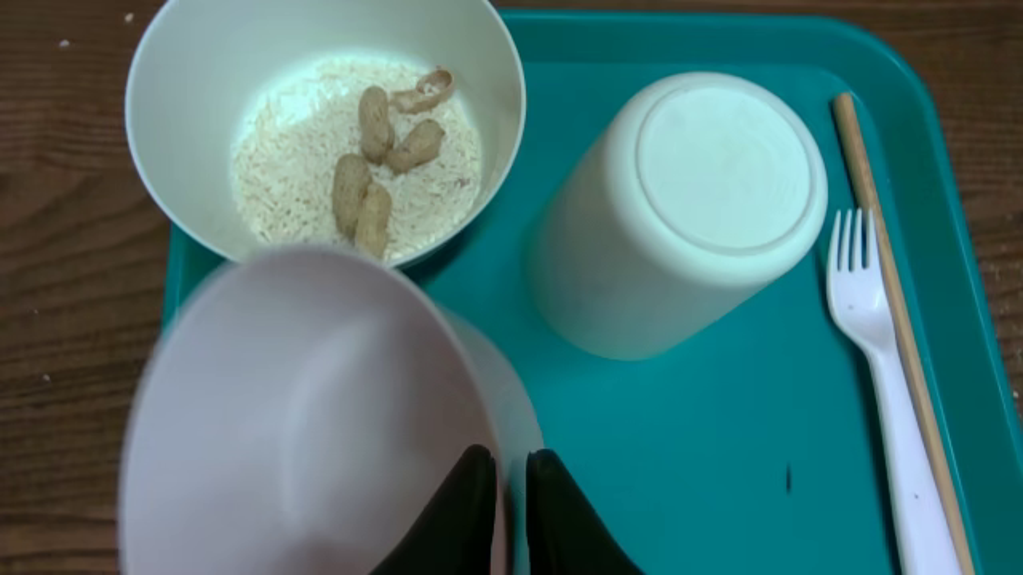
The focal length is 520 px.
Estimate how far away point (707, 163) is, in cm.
12.4
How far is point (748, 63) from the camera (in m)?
0.24
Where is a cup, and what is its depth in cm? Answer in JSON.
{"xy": [683, 216], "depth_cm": 12.1}
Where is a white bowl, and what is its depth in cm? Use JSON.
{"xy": [221, 47], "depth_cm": 18.3}
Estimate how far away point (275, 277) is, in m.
0.12
